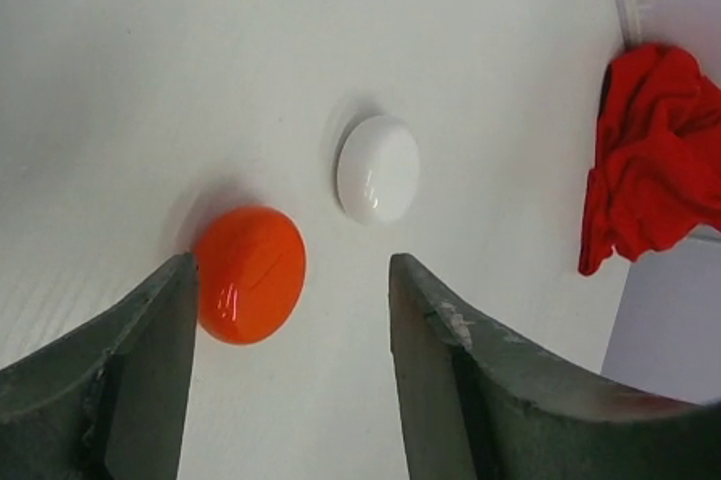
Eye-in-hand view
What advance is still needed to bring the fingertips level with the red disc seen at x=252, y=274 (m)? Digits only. 0.030
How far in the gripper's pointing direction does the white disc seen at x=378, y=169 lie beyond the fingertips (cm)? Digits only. 9.2
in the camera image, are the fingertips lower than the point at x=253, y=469 no
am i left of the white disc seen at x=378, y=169 yes
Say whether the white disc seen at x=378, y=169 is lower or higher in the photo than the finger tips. higher
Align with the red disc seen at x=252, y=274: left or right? left
